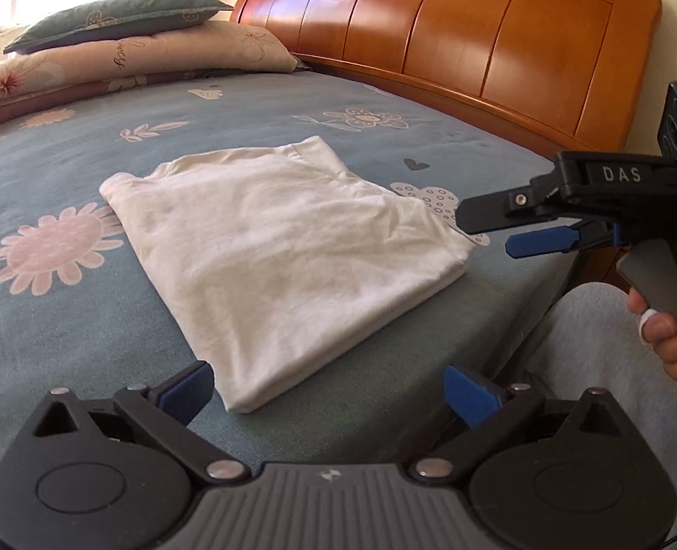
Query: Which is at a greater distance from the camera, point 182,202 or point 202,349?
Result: Point 182,202
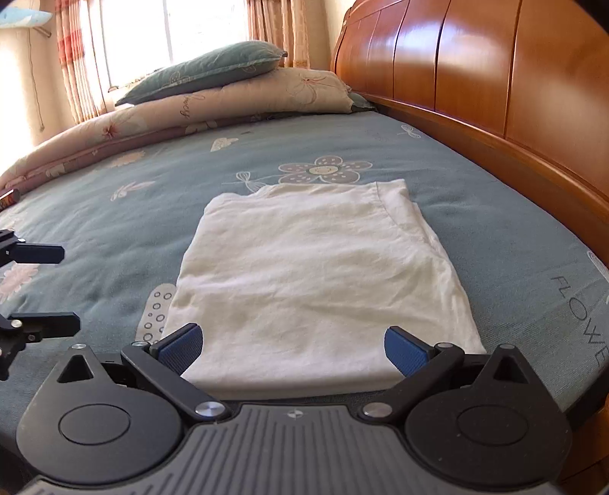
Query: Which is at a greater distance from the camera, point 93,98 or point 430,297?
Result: Point 93,98
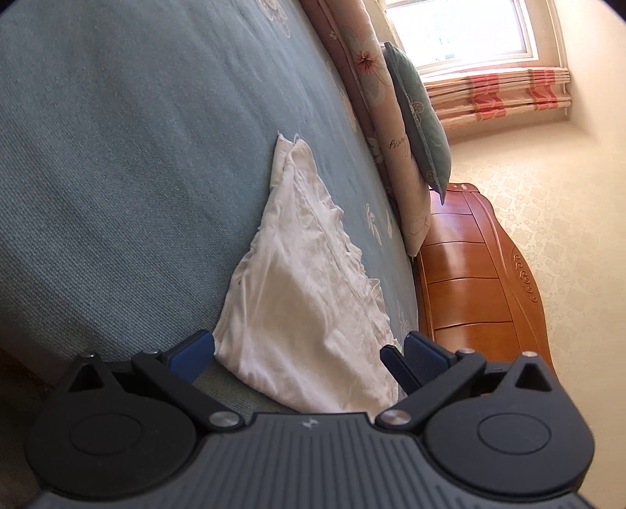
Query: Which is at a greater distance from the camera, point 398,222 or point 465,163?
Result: Point 465,163
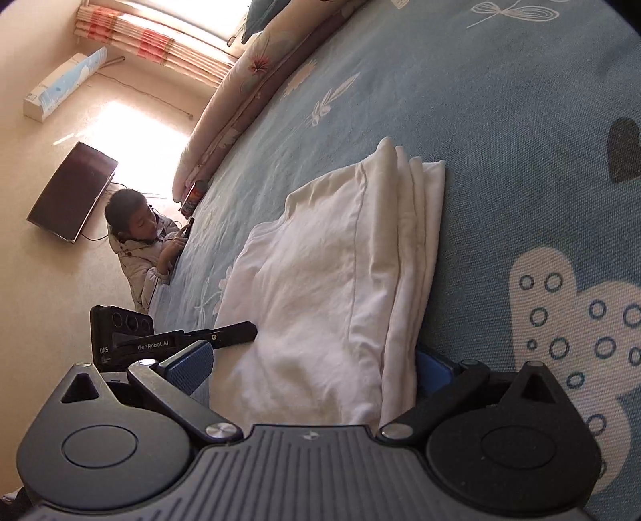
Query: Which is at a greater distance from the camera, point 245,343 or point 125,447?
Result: Point 245,343
